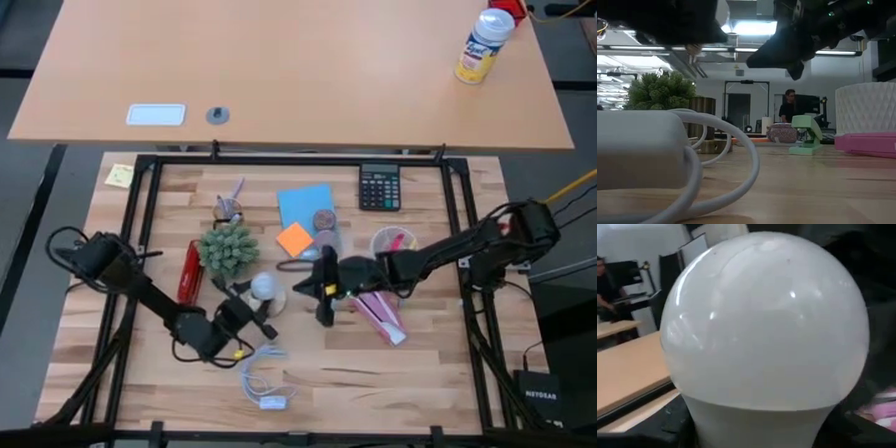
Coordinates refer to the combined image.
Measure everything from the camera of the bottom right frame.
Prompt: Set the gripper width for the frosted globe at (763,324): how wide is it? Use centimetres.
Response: 6.1 cm

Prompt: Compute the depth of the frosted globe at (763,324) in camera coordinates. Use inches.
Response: 2.3 in

